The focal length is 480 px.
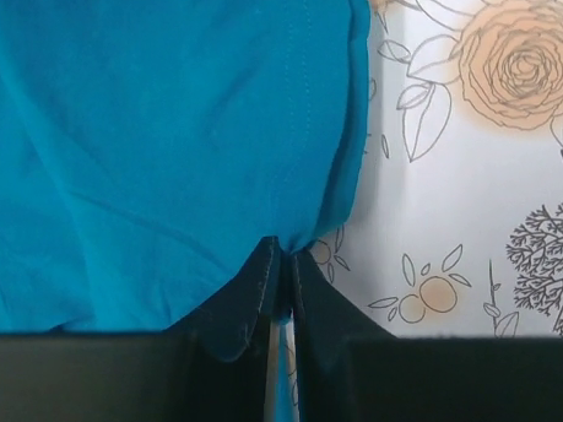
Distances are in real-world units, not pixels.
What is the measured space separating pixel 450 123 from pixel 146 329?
130 millimetres

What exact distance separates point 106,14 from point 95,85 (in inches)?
0.98

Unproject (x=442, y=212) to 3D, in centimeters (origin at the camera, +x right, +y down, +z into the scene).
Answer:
(5.3, 0.1, 15.7)

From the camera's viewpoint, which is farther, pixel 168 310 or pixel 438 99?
pixel 168 310

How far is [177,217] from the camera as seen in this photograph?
171 millimetres

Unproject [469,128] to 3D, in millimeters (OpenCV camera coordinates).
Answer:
(60, -26, 151)

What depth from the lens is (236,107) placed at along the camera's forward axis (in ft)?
0.53

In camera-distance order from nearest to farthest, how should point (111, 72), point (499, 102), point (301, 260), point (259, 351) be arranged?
point (259, 351)
point (301, 260)
point (499, 102)
point (111, 72)

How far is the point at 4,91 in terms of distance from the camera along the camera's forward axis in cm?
18.1

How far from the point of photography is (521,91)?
0.15 meters

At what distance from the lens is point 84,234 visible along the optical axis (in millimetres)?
177

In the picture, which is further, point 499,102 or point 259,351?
point 499,102

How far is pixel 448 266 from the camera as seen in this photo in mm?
158

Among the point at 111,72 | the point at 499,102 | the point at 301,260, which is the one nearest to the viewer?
the point at 301,260

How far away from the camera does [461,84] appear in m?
0.15

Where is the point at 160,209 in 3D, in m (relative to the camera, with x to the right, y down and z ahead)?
(-0.043, -0.001, 0.171)

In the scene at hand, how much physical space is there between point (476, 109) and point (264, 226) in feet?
0.26

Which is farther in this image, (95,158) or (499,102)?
(95,158)

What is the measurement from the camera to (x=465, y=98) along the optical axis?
0.15 meters

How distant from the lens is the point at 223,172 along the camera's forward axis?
0.544ft

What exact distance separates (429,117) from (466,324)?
0.07 m

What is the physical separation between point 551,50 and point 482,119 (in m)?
0.03

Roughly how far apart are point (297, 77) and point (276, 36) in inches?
0.61
